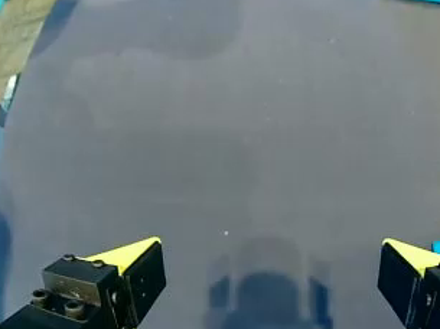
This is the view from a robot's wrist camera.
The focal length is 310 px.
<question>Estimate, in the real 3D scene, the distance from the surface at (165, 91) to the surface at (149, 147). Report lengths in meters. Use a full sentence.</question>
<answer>Measured in 3D, the distance from the surface at (165, 91) to the surface at (149, 147) is 0.081 m.</answer>
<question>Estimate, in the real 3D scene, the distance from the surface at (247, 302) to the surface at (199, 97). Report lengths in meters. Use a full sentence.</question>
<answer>Measured in 3D, the distance from the surface at (247, 302) to the surface at (199, 97) is 0.258 m.</answer>
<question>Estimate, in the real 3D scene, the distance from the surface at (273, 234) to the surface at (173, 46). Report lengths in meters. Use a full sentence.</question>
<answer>Measured in 3D, the distance from the surface at (273, 234) to the surface at (173, 46) is 0.297 m.</answer>
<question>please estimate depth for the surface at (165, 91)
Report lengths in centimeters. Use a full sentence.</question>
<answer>The surface at (165, 91) appears at a camera distance of 40.1 cm.</answer>
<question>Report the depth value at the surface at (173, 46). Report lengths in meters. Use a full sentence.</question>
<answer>Along the camera's viewing axis, the surface at (173, 46) is 0.423 m out.</answer>
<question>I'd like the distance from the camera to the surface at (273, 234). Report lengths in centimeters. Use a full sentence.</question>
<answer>The surface at (273, 234) has a depth from the camera of 32.7 cm.</answer>
